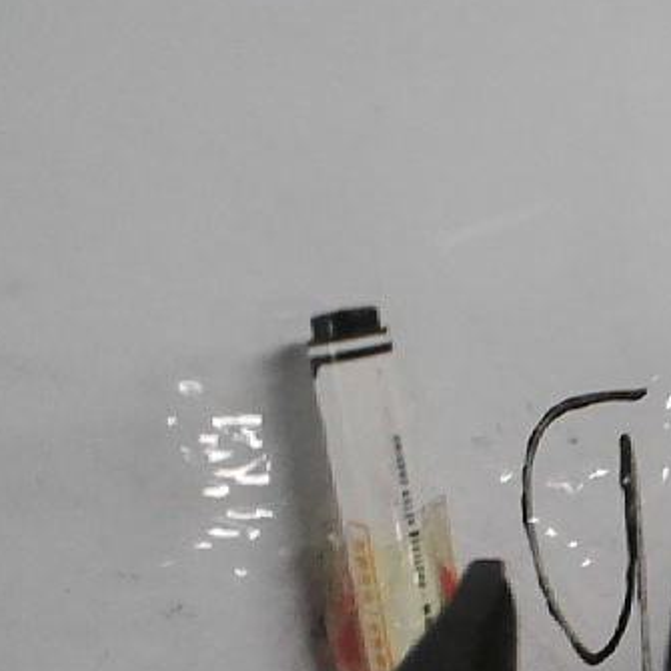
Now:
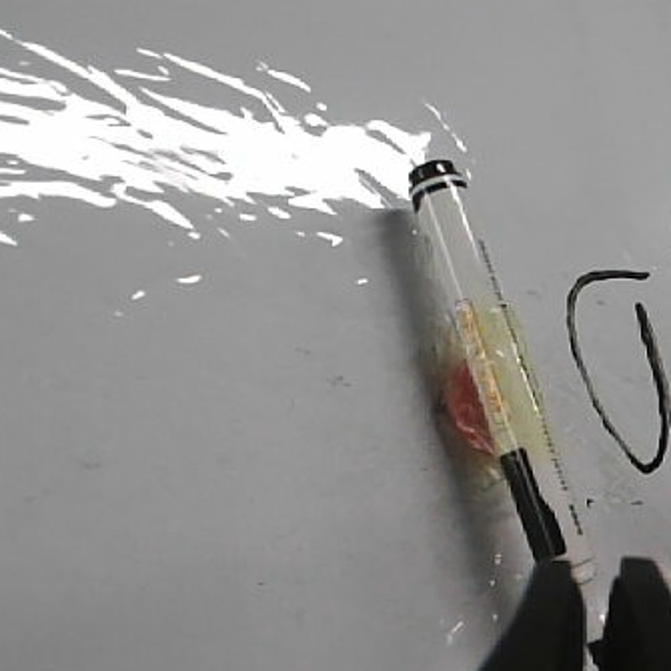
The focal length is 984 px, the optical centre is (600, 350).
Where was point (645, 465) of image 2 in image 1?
[595, 654]
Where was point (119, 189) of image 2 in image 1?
out of view
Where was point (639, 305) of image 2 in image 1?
[625, 437]
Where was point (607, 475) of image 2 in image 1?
out of view
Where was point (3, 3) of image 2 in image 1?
out of view
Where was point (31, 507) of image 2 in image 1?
out of view
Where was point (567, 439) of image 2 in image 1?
hidden
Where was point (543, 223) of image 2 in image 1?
[514, 336]
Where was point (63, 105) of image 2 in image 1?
out of view
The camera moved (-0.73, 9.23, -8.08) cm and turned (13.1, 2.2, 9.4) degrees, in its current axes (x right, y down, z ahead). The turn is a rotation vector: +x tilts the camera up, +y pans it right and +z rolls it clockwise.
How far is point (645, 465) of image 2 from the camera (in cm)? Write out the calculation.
In image 1: (595, 654)
Lens distortion: small
Without the rotation = (595, 654) rotated by (-13.1, -2.2, -9.4) degrees = (629, 923)
Disparity in y = 923 - 465 = 458 px
Pixels from centre = 923 - 350 = 573 px
Depth = (focal length × move down - pixels from centre × move ahead) / disparity = (984 × 9.23 - 573 × (-8.08)) / 458 = (9082.32 - (-4629.84)) / 458 = 13712.16 / 458 = 29.9 cm
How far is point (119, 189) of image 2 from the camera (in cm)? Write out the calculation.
In image 1: out of view, so can't triangulate
Depth by eye ≈ 22.6 cm
